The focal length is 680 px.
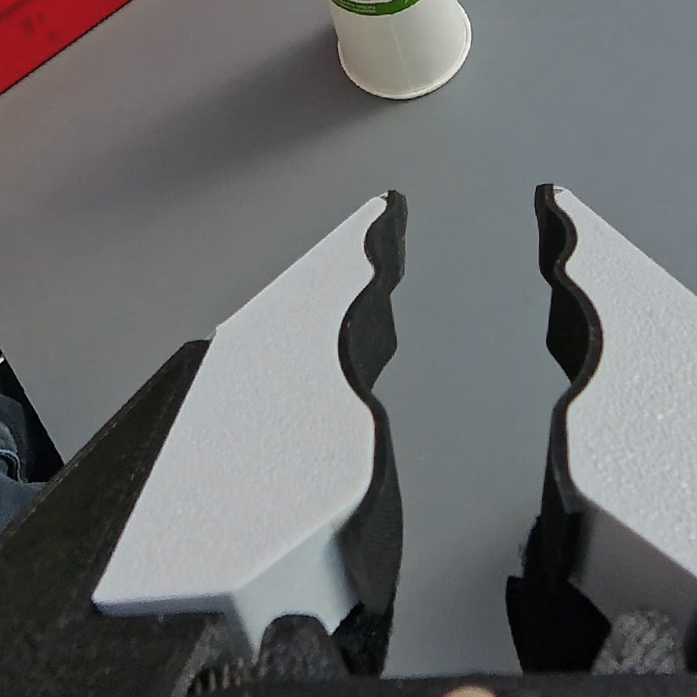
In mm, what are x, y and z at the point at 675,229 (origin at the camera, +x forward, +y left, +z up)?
(352, -185, 68)

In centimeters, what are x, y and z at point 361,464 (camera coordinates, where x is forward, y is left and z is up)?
(7.9, -0.2, -1.2)

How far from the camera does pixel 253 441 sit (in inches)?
3.32

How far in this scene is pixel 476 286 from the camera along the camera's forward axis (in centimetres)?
38.0

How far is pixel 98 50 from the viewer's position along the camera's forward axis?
0.498 meters

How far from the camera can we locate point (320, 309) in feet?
0.337

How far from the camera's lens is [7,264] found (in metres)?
0.472

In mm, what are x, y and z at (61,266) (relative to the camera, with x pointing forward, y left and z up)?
(461, 169, 56)

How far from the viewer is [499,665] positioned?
1.103 feet

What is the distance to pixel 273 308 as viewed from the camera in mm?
104

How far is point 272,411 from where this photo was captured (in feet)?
0.287

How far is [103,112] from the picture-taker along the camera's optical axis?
1.584 feet
